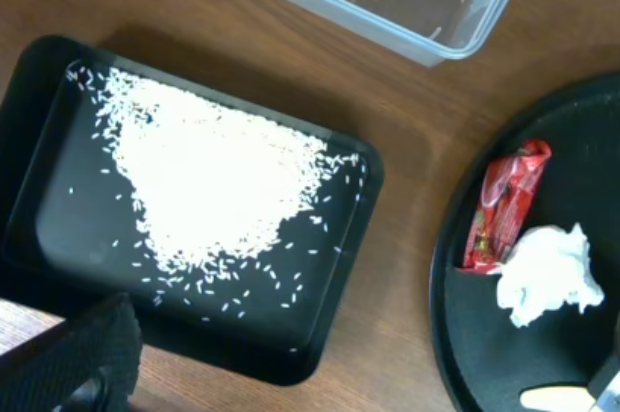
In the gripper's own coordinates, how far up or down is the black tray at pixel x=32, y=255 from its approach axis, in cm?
Down: 16.7 centimeters

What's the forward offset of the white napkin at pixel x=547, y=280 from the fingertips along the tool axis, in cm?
21.7 centimeters

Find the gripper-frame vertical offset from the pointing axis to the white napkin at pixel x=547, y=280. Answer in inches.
Down: 7.2 inches

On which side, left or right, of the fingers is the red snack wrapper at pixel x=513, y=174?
Right

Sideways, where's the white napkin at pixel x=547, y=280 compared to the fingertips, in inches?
Right: 4.9 inches

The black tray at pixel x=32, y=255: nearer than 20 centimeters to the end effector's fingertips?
No

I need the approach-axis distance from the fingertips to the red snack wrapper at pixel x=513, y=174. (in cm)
25.1 centimeters

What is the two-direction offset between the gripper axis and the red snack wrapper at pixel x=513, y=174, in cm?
Right: 9.8 centimeters, then down: 11.1 centimeters

